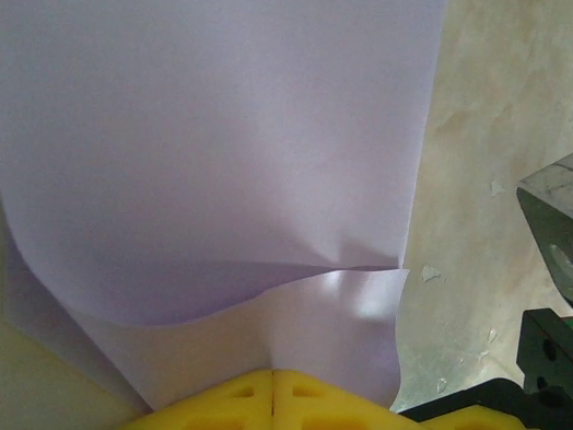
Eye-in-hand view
Prompt: What depth would a depth sensor at the camera report for point (x=202, y=335)?
Response: 7.9 cm

Prompt: Which is nearest the camera out of point (x=159, y=129) and point (x=281, y=351)?
Response: point (x=159, y=129)

Prompt: I'd like the distance from the camera to point (x=246, y=268).
Response: 8.4 cm

Prompt: i need the depth for point (x=187, y=427)
Response: 6.8 cm

Prompt: What's the distance from my viewpoint to point (x=324, y=404)?
Response: 7.4 cm

Prompt: In the actual world, point (x=324, y=404) is how far from point (x=246, y=268)?
Response: 2.9 cm

Prompt: If I'm looking through this camera, how far away is point (x=282, y=392)?
Response: 7.8 cm

